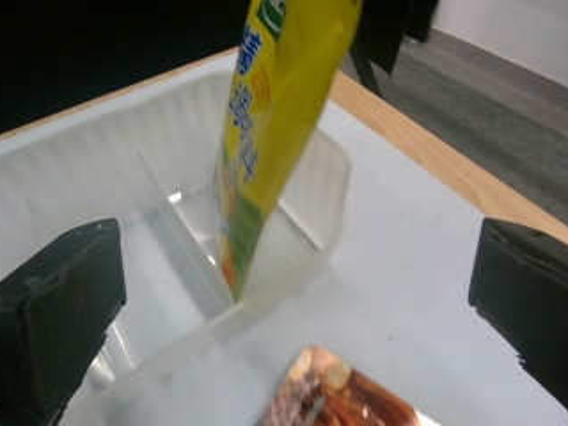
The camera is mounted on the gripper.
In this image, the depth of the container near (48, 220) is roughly 25.8 cm.
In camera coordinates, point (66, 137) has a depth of 23.5 cm.
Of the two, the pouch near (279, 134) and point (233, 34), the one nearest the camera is the pouch near (279, 134).
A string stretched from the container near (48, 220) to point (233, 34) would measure 129.6 cm.
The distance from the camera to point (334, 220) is 25.5 cm.
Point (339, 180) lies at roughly 23.4 cm from the camera.
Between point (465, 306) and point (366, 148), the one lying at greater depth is point (366, 148).
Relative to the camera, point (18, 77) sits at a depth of 103.0 cm.
